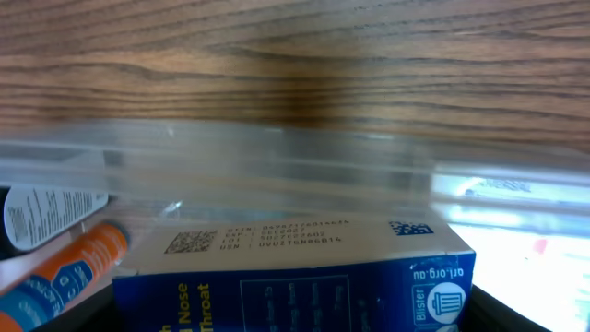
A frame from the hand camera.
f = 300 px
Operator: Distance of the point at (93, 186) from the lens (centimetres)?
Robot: 17.5 centimetres
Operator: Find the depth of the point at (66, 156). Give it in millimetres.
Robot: 177 millimetres
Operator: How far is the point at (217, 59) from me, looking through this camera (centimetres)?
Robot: 15.9 centimetres
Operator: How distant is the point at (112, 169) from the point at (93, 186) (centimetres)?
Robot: 1.4 centimetres
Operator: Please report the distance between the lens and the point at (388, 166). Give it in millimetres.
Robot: 167 millimetres
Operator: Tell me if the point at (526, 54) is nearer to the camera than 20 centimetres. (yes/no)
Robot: yes
